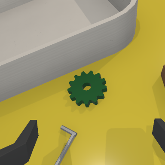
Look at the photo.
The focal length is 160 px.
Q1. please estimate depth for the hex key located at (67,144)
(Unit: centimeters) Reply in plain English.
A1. The range from the camera to the hex key located at (67,144) is 15.0 cm.

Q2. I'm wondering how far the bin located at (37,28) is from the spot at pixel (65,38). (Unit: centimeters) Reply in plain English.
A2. As the crow flies, the spot at pixel (65,38) to the bin located at (37,28) is 13.1 cm.

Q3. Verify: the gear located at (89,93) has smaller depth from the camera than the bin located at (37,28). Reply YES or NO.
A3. YES.

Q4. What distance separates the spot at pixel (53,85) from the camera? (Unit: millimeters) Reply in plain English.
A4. The range from the camera to the spot at pixel (53,85) is 198 mm.

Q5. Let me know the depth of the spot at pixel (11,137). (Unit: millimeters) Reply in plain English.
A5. The range from the camera to the spot at pixel (11,137) is 171 mm.

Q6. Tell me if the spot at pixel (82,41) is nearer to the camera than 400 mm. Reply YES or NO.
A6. YES.

